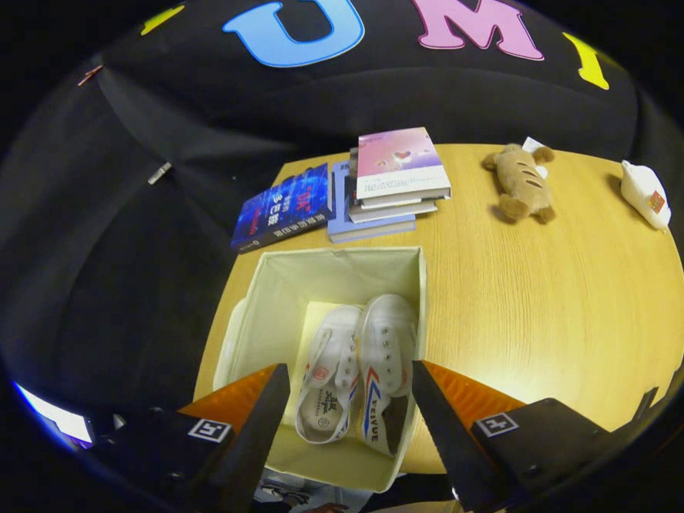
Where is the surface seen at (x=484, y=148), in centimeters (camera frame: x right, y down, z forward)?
(36.6, -33.0, 52.5)

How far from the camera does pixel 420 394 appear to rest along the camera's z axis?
11.9 centimetres

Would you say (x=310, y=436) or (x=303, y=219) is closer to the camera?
(x=310, y=436)

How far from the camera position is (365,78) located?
0.48 meters

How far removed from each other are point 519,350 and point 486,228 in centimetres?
25.5

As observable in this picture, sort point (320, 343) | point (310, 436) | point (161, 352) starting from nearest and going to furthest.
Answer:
point (310, 436), point (320, 343), point (161, 352)

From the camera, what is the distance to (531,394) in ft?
0.76

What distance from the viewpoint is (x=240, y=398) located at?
0.322ft

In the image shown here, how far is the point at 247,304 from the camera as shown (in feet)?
0.90

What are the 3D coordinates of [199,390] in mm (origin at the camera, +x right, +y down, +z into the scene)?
(-301, 311, 390)

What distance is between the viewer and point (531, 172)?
0.36 meters

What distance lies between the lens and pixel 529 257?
1.139 ft

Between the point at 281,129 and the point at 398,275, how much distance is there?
0.65 metres

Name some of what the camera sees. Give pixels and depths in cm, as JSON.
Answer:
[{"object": "blue book", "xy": [283, 210], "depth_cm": 51.4}, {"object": "light wooden table", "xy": [545, 304], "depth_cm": 29.5}, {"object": "brown plush toy", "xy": [521, 182], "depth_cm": 36.3}, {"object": "cream fabric storage box", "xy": [273, 290], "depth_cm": 31.5}]

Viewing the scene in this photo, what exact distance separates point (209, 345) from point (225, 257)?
0.58 meters

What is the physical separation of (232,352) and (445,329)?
29.7 cm

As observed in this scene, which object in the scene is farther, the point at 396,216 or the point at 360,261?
the point at 396,216

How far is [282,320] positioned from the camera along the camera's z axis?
333 millimetres
